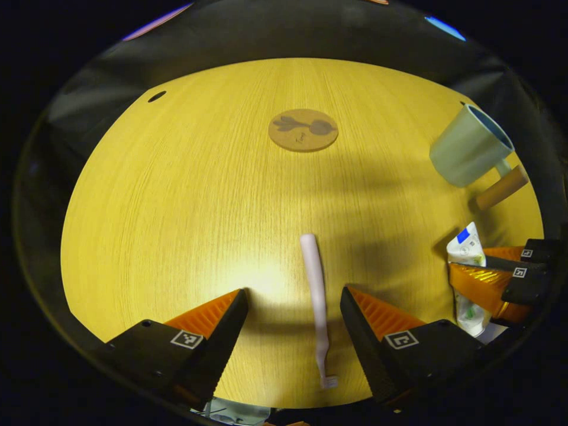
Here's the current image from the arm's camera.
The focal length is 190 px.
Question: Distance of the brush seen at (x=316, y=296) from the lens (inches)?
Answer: 5.5 in

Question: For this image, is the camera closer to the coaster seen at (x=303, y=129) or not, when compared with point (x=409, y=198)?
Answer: no

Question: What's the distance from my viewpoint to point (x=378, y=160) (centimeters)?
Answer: 19.3 cm

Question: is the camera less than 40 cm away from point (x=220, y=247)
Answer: yes

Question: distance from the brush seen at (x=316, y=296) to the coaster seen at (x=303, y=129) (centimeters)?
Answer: 20.5 cm

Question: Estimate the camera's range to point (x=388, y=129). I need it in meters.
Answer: 0.213 m

